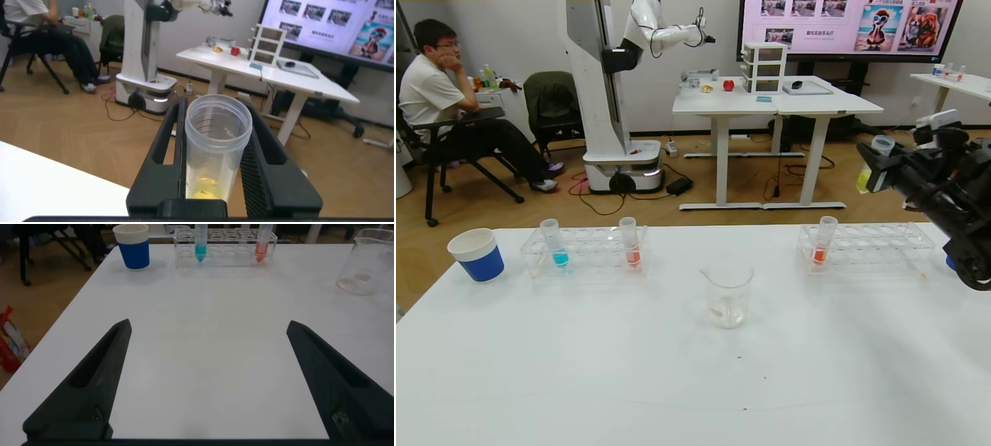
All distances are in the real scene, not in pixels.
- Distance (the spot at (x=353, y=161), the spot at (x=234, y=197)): 1.44 meters.
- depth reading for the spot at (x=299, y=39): 2.31 meters.
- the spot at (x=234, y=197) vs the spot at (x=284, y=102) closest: The spot at (x=234, y=197).
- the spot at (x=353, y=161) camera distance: 1.93 meters.
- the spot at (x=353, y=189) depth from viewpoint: 1.56 meters.
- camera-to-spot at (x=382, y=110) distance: 2.78 meters.
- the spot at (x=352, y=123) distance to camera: 2.41 meters.
